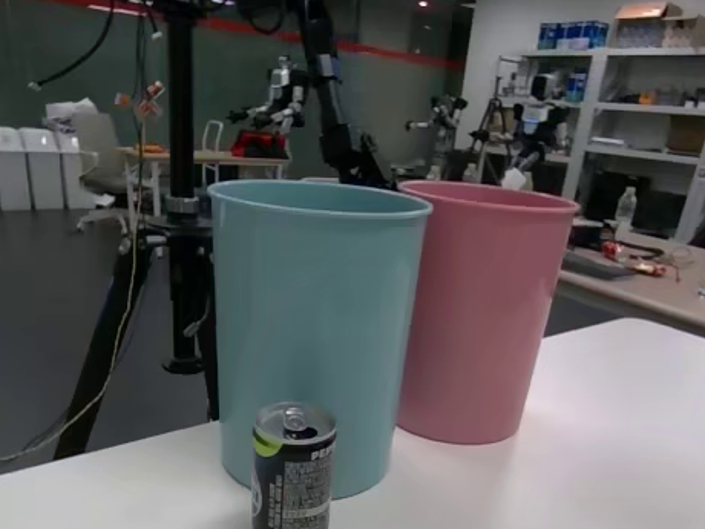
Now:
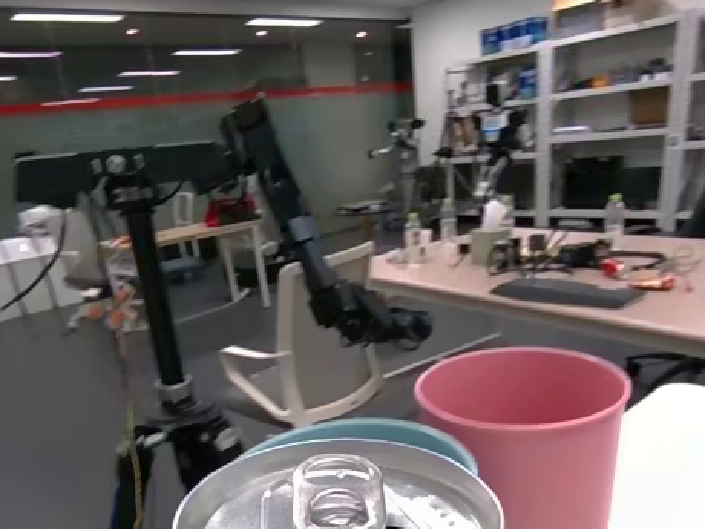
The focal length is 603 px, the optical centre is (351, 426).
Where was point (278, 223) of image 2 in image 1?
[307, 57]
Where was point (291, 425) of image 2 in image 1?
hidden
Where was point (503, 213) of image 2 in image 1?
[521, 183]
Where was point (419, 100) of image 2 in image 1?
[467, 83]
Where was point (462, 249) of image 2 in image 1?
hidden
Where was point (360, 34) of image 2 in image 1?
[422, 3]
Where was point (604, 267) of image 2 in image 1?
[605, 249]
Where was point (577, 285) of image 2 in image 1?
[574, 256]
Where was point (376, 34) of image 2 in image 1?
[438, 8]
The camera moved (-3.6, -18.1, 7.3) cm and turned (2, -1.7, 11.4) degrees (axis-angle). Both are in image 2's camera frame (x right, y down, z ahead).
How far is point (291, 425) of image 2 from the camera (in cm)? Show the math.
Match in image 1: hidden, so can't triangulate
Depth by eye ≈ 208.0 cm
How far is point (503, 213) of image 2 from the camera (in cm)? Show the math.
Match in image 1: (521, 183)
Lens distortion: small
Without the rotation = (521, 183) rotated by (-2, 1.7, -11.4) degrees = (489, 175)
Disparity in y = 175 − 213 = -38 px
Pixels from centre = 175 − 426 = -251 px
Depth = (focal length × move down − pixels from centre × move ahead) / disparity = (603 × (-18.1) − (-251) × 7.3) / (-38) = (-10914.3 − (-1832.3)) / (-38) = -9082 / (-38) = 239.0 cm
